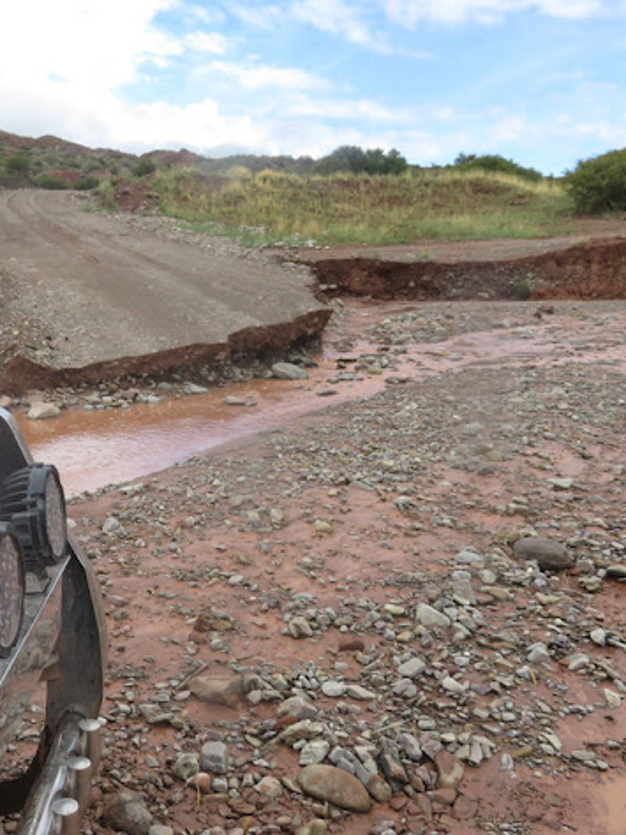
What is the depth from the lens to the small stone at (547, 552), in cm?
385.1
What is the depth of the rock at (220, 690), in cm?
280.9
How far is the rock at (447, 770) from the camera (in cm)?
239.6
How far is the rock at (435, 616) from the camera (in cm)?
327.9
